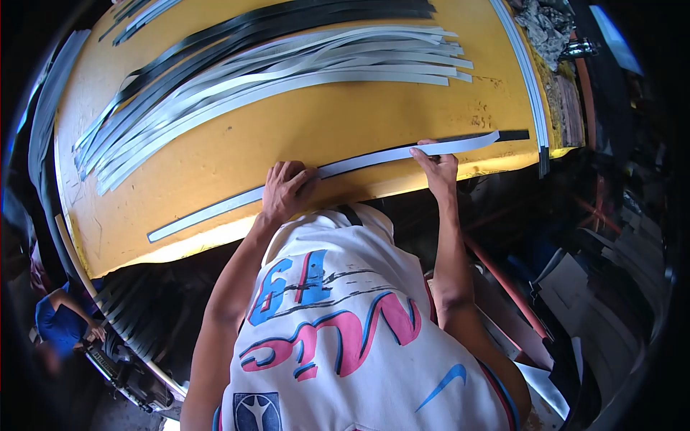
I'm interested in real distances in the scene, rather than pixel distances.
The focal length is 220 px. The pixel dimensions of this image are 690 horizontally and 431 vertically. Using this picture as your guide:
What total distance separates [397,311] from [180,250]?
59.1 centimetres

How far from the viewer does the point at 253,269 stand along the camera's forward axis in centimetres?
39.4

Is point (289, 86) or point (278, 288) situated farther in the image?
point (289, 86)

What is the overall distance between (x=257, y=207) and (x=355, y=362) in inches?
15.36

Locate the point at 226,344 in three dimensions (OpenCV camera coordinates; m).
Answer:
(-0.169, 0.172, 0.261)

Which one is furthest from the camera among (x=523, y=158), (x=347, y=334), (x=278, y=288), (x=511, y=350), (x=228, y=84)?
(x=511, y=350)

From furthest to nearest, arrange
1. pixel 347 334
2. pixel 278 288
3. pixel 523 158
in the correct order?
pixel 523 158
pixel 278 288
pixel 347 334

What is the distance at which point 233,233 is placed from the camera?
0.526 meters

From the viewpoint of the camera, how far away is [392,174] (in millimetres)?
477

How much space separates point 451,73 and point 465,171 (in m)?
0.268

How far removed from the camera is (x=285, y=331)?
0.762 feet

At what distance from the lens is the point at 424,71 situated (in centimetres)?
38.7

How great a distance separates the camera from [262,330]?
0.244m

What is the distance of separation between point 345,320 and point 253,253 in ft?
0.822

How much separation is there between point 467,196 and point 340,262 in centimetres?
136.4

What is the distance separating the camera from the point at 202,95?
0.351m

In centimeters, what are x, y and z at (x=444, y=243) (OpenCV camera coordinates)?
(20.7, 3.1, 40.9)

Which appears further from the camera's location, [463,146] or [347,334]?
[463,146]

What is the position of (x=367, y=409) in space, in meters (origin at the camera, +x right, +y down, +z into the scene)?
(0.023, 0.161, 0.146)

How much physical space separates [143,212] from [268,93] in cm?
47.5

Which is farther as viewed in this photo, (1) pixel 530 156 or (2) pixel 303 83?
(1) pixel 530 156

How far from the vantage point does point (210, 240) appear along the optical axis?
510 millimetres

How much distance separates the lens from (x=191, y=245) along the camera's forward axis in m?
0.505
